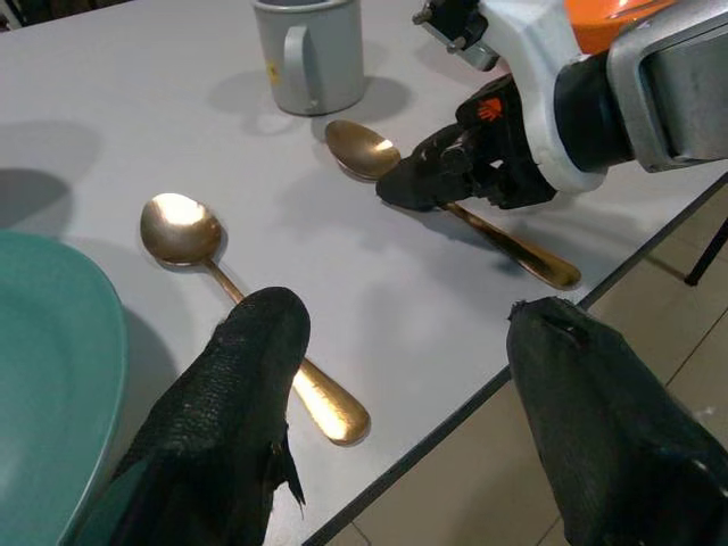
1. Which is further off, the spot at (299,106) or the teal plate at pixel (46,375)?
The spot at (299,106).
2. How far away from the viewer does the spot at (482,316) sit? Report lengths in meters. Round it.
About 0.23 m.
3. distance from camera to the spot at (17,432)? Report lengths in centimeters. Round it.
About 19 cm.
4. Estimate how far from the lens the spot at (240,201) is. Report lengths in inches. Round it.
About 12 in.
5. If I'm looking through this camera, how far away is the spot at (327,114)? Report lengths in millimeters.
About 367 mm.
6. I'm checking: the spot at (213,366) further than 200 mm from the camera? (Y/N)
N.
